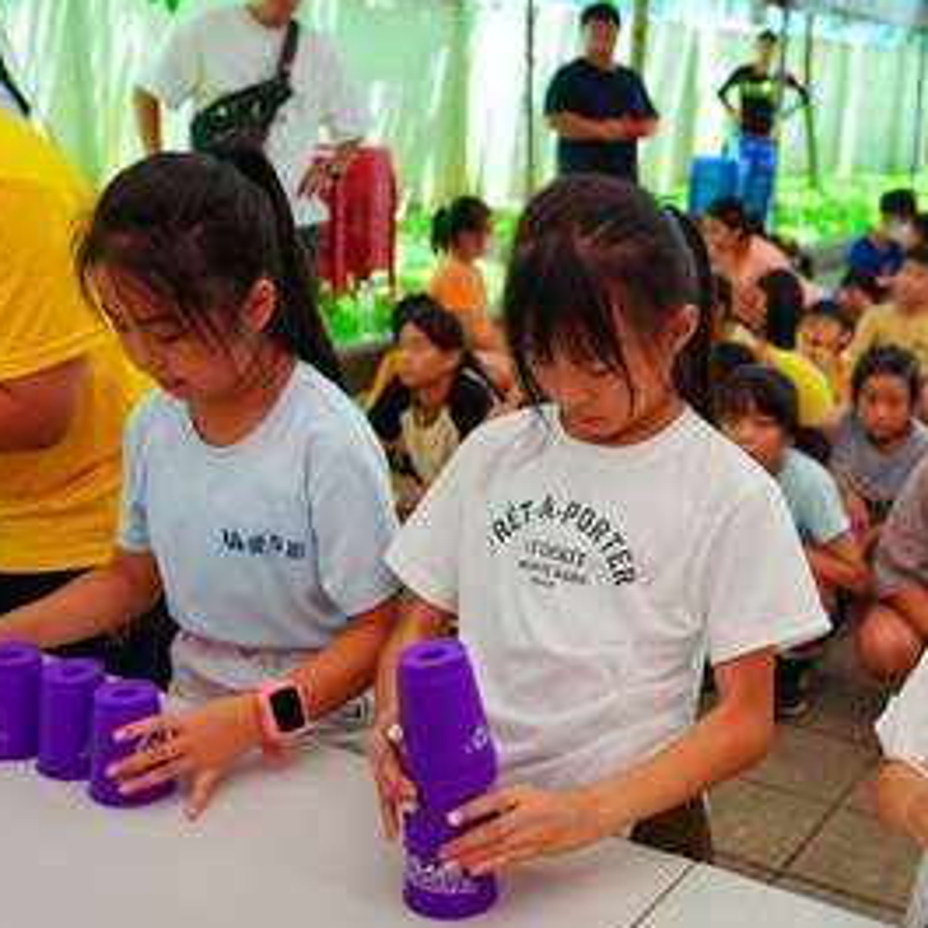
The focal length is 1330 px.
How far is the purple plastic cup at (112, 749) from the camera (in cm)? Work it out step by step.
Opposite edges: (131, 679), (131, 807)
True span: about 14.4 cm
Span in pixels = 807 - 679 = 128 px
Distance = focal length * true span / span in pixels = 1330 * 14.4 / 128 = 149.6 cm
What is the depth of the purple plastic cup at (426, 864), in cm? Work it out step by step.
Opposite edges: (447, 806), (447, 921)
True span: about 11.2 cm
Span in pixels = 921 - 806 = 115 px
Distance = focal length * true span / span in pixels = 1330 * 11.2 / 115 = 129.5 cm
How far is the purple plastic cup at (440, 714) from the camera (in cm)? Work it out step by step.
Opposite edges: (415, 643), (458, 807)
True span: about 15.5 cm
Span in pixels = sqrt((458 - 415)^2 + (807 - 643)^2) = 170 px
Distance = focal length * true span / span in pixels = 1330 * 15.5 / 170 = 121.3 cm
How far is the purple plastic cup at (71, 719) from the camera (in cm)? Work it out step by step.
Opposite edges: (77, 658), (59, 780)
True span: about 14.3 cm
Span in pixels = sqrt((77 - 59)^2 + (780 - 658)^2) = 123 px
Distance = focal length * true span / span in pixels = 1330 * 14.3 / 123 = 154.6 cm
